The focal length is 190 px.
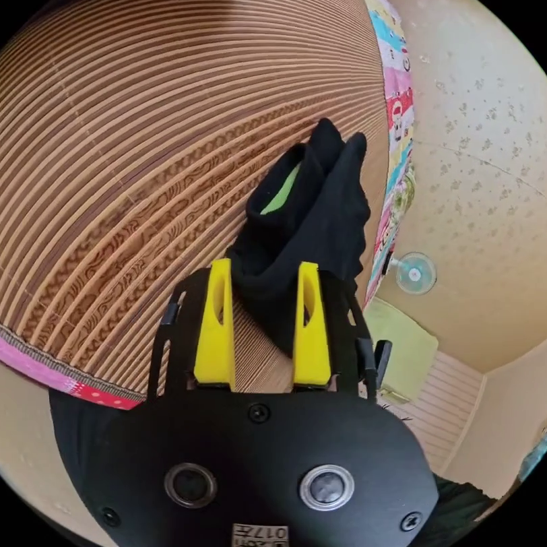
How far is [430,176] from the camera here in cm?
101.0

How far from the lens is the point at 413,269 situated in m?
1.451

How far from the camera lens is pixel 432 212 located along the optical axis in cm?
119.8

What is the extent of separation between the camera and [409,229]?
4.859 ft

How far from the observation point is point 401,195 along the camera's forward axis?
1010 millimetres

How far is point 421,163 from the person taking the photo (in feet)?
3.243

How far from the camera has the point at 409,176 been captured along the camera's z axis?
40.65 inches
